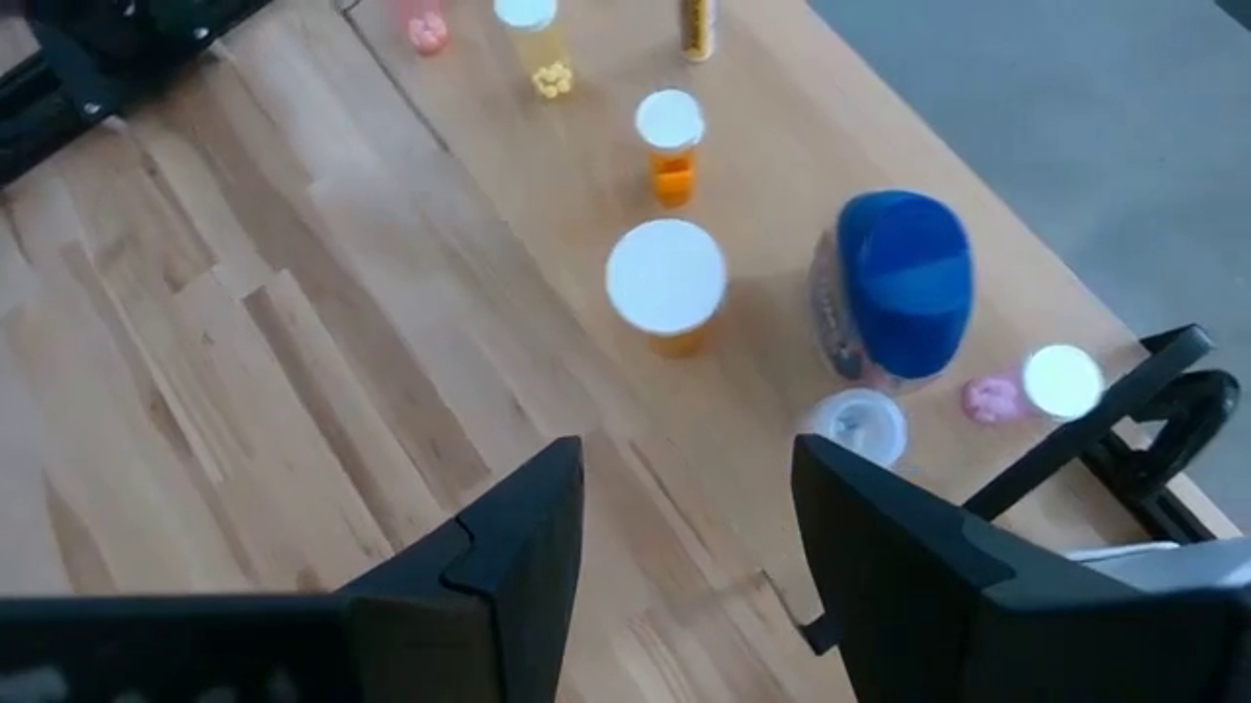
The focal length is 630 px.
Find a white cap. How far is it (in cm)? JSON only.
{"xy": [667, 280], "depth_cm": 23.9}
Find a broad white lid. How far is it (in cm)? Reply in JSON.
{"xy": [1062, 377], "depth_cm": 22.3}
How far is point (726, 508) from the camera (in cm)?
28.4
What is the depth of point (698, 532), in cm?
42.9
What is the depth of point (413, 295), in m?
0.477
